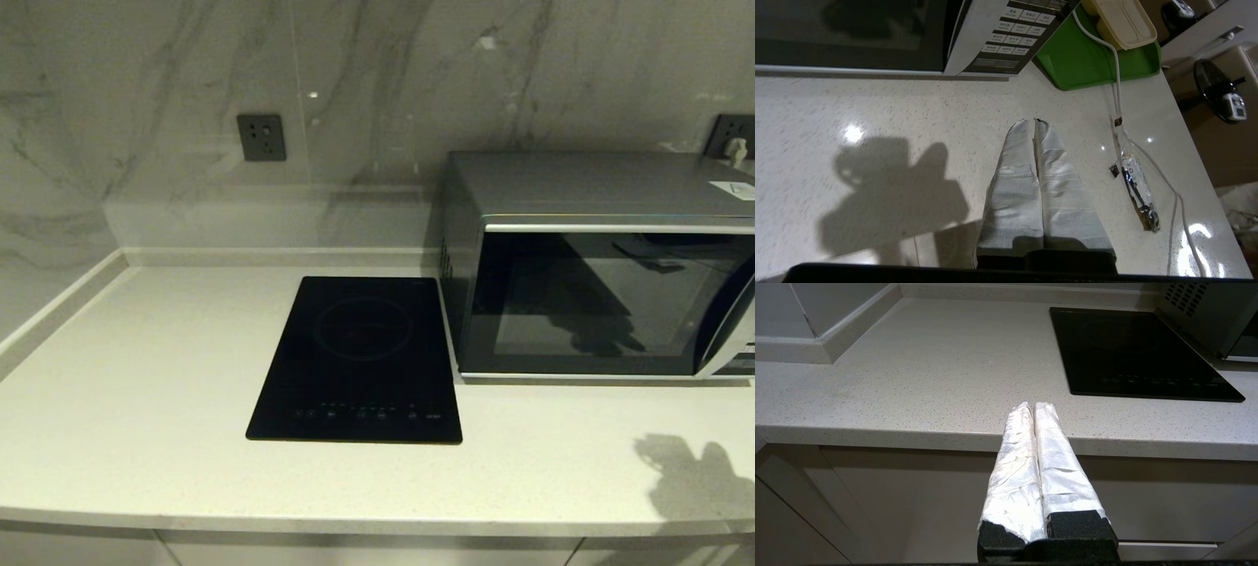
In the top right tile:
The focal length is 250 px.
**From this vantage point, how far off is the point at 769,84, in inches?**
11.5 in

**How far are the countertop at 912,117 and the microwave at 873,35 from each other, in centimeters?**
11.8 cm

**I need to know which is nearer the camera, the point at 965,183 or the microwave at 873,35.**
The microwave at 873,35

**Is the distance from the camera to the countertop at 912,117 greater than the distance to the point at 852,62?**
Yes

